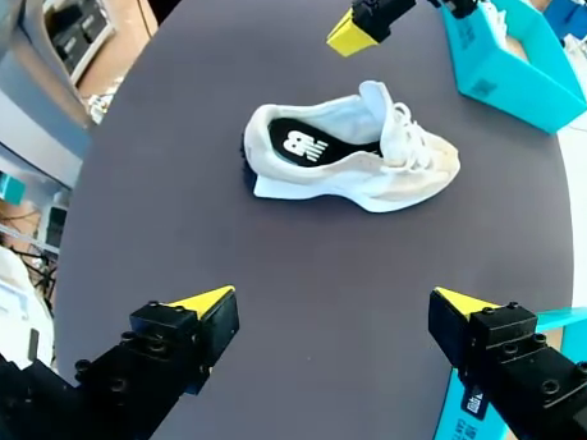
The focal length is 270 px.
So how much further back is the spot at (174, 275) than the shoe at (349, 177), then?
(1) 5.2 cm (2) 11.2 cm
1
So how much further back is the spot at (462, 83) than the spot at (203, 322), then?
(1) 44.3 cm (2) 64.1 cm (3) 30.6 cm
3
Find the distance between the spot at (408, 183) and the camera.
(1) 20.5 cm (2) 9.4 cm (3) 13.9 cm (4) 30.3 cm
4
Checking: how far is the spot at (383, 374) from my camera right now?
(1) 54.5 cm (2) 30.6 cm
2
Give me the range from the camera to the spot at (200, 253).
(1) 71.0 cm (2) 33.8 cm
2
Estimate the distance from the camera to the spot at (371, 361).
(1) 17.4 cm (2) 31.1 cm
2
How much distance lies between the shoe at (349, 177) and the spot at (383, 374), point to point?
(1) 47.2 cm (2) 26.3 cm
2
